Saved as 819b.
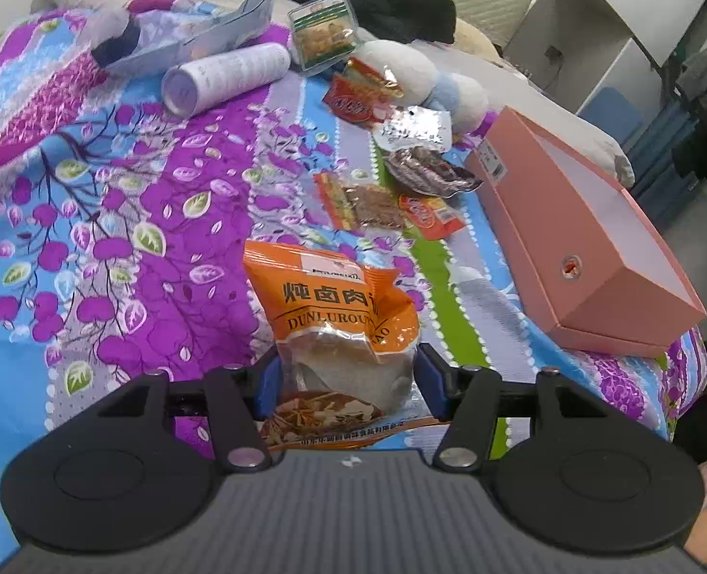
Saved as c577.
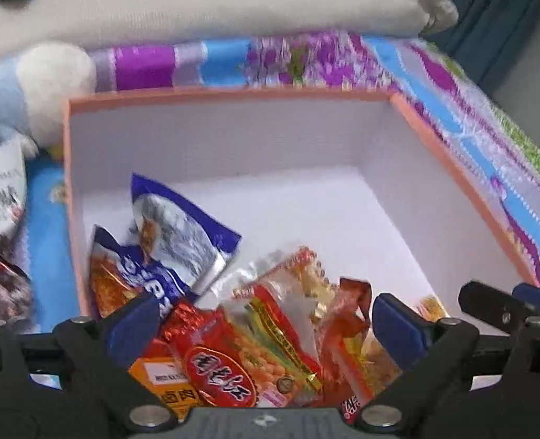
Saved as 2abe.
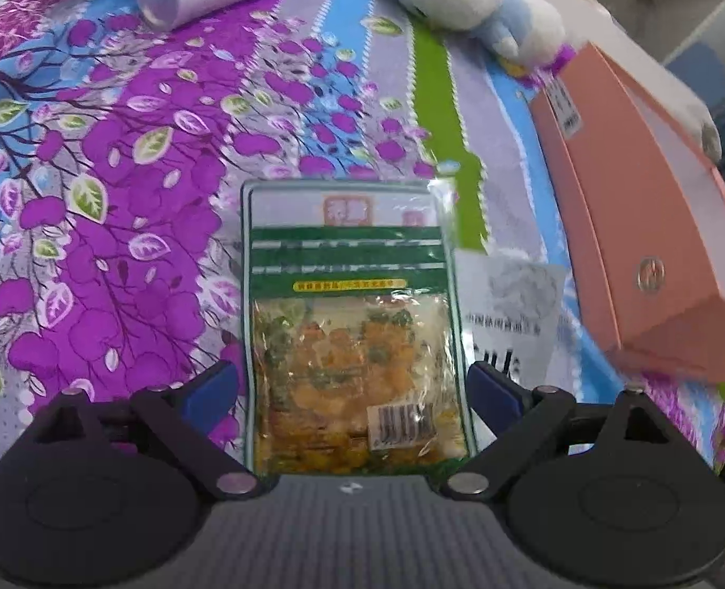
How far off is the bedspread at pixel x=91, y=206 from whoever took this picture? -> 16.3 cm
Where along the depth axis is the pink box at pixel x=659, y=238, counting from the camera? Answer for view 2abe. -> 21.8 cm
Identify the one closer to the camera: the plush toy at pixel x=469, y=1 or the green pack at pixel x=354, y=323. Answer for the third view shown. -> the green pack
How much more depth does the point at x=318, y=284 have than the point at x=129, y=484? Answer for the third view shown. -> 11.4 cm
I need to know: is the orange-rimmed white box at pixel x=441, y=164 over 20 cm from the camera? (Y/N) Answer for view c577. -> Y
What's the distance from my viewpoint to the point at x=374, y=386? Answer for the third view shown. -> 16.2 cm
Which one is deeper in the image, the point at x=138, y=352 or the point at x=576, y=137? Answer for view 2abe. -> the point at x=576, y=137
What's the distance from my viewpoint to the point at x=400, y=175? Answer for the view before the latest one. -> 42.1 cm
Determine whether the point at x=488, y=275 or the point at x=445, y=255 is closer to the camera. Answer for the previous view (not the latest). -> the point at x=488, y=275
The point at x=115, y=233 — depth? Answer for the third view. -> 16.4 cm
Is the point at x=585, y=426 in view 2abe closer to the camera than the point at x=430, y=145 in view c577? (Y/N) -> Y
